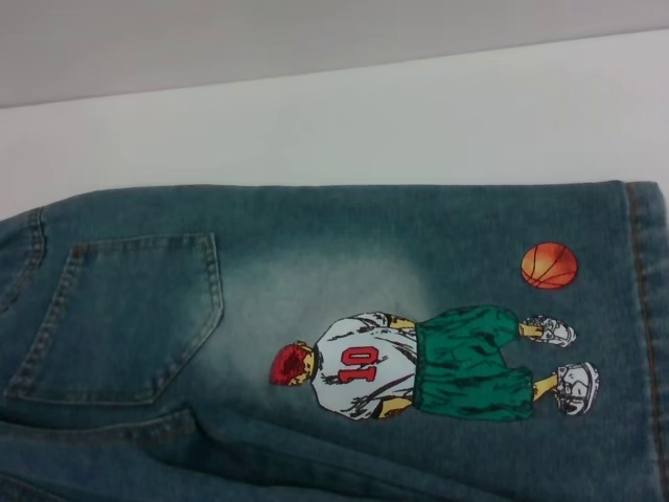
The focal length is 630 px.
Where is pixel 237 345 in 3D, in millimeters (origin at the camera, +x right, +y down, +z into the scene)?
(-61, 55, 371)

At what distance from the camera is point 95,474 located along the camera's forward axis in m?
0.327

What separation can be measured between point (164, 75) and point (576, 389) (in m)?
0.408

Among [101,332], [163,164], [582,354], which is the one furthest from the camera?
[163,164]

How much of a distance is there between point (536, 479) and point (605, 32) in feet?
0.962

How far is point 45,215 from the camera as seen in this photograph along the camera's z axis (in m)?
0.475

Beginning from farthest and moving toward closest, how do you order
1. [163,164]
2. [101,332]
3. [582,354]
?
[163,164] > [101,332] > [582,354]

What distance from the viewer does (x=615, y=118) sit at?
1.237ft

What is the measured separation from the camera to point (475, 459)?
0.961 ft

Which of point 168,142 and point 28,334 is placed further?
point 168,142

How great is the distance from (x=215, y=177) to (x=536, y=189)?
23.1 centimetres

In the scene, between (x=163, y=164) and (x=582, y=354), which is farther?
(x=163, y=164)

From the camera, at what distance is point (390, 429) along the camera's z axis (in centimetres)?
31.4

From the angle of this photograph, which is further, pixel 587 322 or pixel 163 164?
pixel 163 164

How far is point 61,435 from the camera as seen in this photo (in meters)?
0.341

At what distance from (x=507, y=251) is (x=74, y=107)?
0.433 metres

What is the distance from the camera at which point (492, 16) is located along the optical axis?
424 millimetres

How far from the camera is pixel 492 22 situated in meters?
0.428

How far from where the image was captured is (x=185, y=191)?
45.2 cm

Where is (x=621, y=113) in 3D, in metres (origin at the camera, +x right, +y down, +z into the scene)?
(0.165, -0.082, 0.378)

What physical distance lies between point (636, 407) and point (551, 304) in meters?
0.063

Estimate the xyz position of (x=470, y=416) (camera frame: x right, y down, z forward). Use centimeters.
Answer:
(6.2, 7.9, 30.4)
